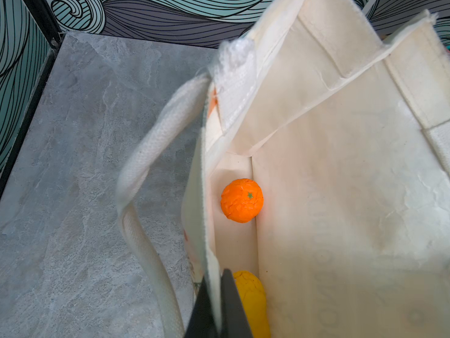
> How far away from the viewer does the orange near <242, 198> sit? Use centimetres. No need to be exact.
32 cm
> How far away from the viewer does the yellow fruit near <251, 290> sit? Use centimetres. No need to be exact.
29 cm
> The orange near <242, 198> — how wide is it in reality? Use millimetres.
71 mm
